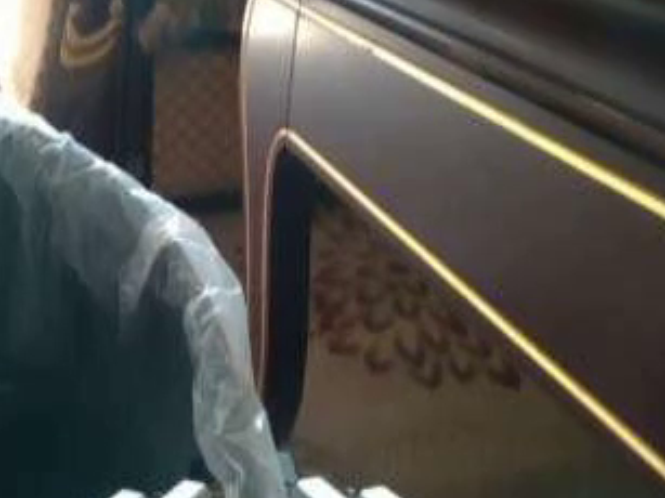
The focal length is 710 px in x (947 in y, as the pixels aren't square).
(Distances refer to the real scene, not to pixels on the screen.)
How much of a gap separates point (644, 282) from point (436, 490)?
1.573ft

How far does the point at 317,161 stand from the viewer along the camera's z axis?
0.666m

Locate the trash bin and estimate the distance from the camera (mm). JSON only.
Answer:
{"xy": [85, 174], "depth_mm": 203}

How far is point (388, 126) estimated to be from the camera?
58.7cm

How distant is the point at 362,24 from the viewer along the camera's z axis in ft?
1.991

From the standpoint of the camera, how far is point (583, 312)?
0.447m

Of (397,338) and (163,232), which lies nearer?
(163,232)

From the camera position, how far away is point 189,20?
43.24 inches

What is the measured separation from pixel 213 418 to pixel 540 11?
0.354 meters

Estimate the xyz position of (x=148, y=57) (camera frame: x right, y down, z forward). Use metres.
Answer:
(-0.299, -0.233, 1.111)

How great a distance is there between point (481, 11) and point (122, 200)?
13.99 inches

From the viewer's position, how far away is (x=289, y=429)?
2.667 feet

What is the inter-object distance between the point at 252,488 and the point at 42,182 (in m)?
0.098

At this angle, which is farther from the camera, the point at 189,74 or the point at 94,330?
the point at 189,74

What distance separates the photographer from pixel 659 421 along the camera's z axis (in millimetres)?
410

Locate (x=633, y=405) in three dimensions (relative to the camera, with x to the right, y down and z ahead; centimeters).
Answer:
(16.1, 6.5, 42.4)

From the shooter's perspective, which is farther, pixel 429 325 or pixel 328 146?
pixel 429 325

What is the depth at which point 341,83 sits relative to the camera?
0.635 metres
